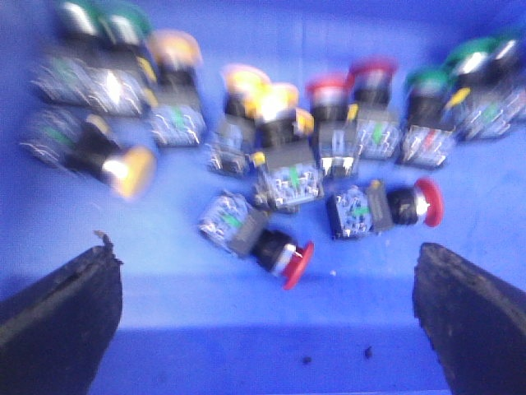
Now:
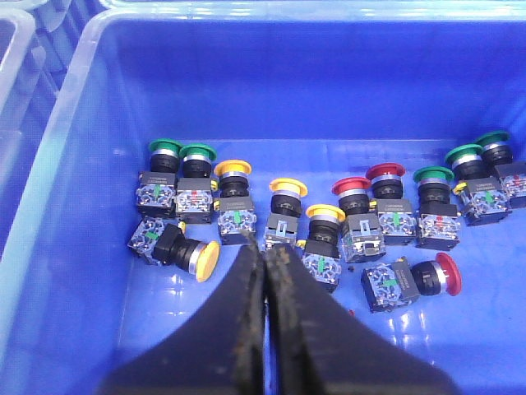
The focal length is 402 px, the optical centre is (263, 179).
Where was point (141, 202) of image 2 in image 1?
[38, 82]
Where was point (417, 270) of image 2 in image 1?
[396, 197]
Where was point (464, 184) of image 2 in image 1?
[467, 92]
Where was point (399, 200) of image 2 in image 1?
[385, 105]
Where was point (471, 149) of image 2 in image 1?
[482, 46]
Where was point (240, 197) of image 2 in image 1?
[181, 89]
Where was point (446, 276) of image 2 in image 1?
[427, 206]
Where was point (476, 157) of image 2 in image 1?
[485, 58]
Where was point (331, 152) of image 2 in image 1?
[307, 35]
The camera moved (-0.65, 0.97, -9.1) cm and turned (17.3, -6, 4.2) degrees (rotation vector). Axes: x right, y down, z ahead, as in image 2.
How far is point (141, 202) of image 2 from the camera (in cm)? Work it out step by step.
In image 1: (38, 82)
Lens distortion: small
With the camera's turn undone = (38, 82) rotated by (-17.3, 6, -4.2) degrees = (93, 221)
Disparity in x = 93 − 141 = -48 px
Pixels from centre = 93 − 263 = -170 px
Depth = (focal length × move right − pixels from centre × move ahead) ÷ disparity = (402 × (-0.65) − (-170) × (-9.1)) ÷ (-48) = (-261.3 − 1547) ÷ (-48) = -1808.3 ÷ (-48) = 37.7 cm
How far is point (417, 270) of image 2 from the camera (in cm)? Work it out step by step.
In image 1: (396, 197)
Lens distortion: small
With the camera's turn undone = (396, 197) rotated by (-17.3, 6, -4.2) degrees = (460, 315)
Disparity in y = 315 − 270 = 45 px
Pixels from centre = 315 − 179 = 136 px
Depth = (focal length × move down − pixels from centre × move ahead) ÷ disparity = (402 × 0.97 − 136 × (-9.1)) ÷ 45 = (389.94 − (-1237.6)) ÷ 45 = 1627.54 ÷ 45 = 36.2 cm
